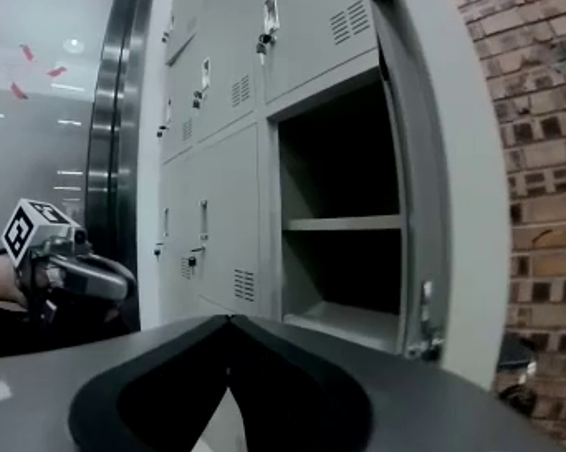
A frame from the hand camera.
Q1. Not the pixel distance, the real one: how far is point column 318, row 100 from point column 288, row 75? Round it.
A1. 9 centimetres

Q2. What's the distance between point column 154, row 12 and point column 174, row 287? Round it.
A2. 130 centimetres

Q3. Camera-to-point column 154, row 12 range? Round it.
A3. 87 centimetres

